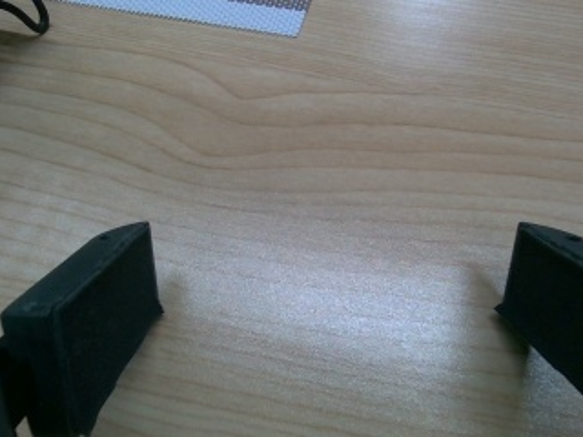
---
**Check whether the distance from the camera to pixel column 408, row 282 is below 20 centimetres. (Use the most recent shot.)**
Yes

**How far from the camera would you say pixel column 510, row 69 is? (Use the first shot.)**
Pixel column 510, row 69 sits about 14 centimetres away.

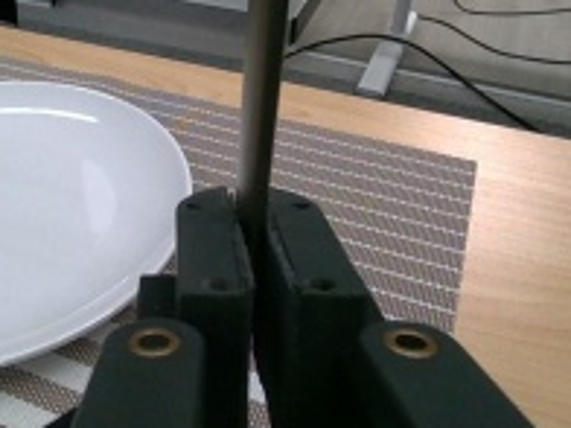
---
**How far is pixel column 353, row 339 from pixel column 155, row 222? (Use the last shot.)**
I get 22 centimetres.

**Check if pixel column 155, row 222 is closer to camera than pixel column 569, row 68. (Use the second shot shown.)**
Yes

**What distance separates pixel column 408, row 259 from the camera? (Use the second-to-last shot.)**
11 centimetres from the camera.

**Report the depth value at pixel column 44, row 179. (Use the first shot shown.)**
I'd estimate 12 centimetres.

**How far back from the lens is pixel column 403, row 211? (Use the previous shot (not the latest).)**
It's about 11 centimetres away.

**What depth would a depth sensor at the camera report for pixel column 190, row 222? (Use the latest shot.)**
About 9 centimetres from the camera.

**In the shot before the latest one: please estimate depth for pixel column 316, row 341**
Looks like 10 centimetres.

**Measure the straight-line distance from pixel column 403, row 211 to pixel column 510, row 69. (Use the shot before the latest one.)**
About 7 centimetres, straight-line.

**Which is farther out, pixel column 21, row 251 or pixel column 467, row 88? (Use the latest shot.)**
The farther one is pixel column 467, row 88.

